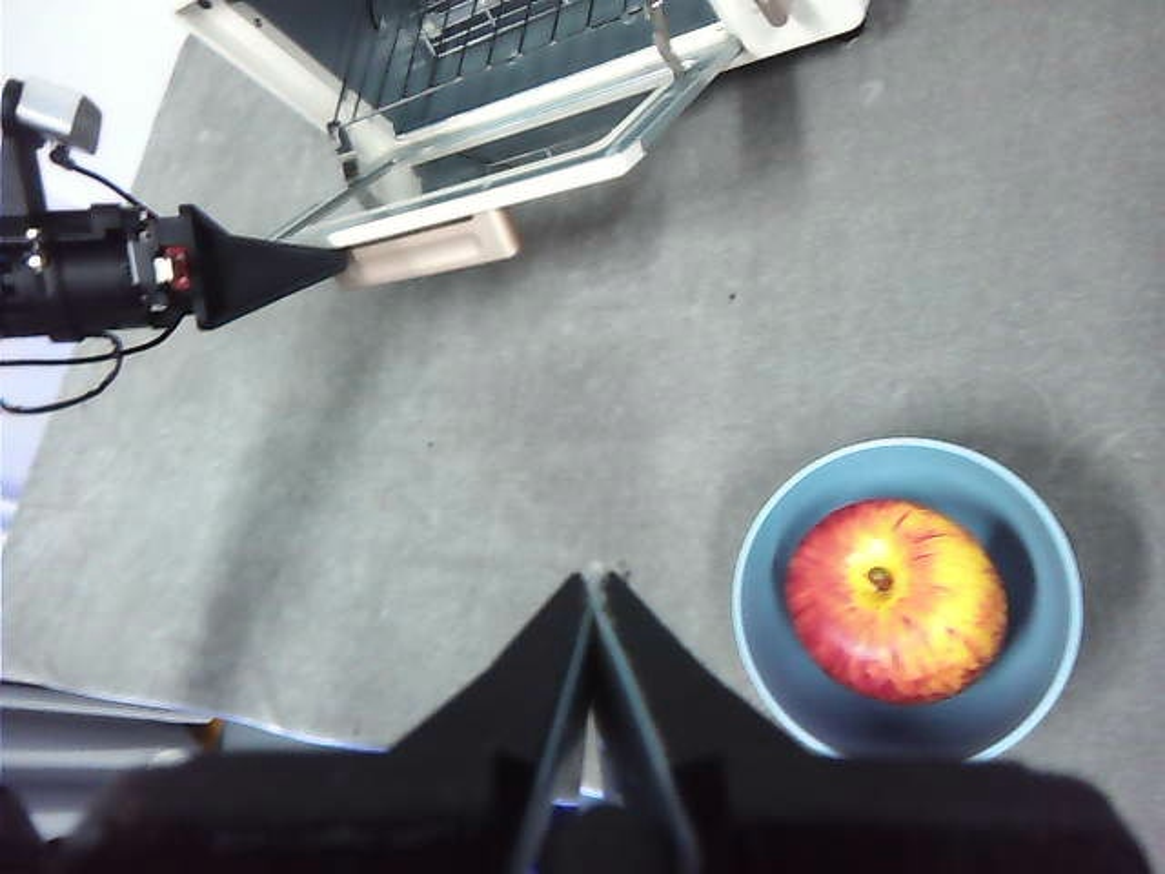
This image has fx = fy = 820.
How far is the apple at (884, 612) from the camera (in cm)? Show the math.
Real span: about 6.9 cm
Endpoints: (826, 671), (965, 532)
Span in the image = sqrt((965 - 826)^2 + (671 - 532)^2) = 197 px
Depth = focal length * real span / span in the image = 820 * 6.9 / 197 = 28.7 cm
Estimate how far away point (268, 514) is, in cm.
60.4
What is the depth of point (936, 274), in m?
0.386
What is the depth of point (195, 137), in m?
0.895
